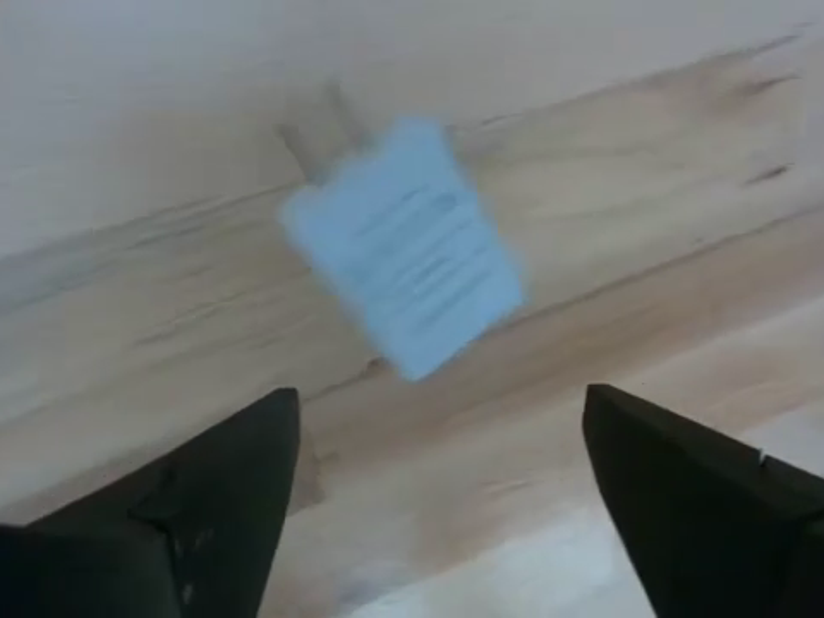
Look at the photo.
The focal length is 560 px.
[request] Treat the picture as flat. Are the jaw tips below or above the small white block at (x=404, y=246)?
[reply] below
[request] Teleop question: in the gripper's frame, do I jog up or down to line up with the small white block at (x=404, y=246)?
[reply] up
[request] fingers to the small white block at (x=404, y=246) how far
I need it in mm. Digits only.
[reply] 34
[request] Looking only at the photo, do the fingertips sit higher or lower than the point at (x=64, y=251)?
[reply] lower
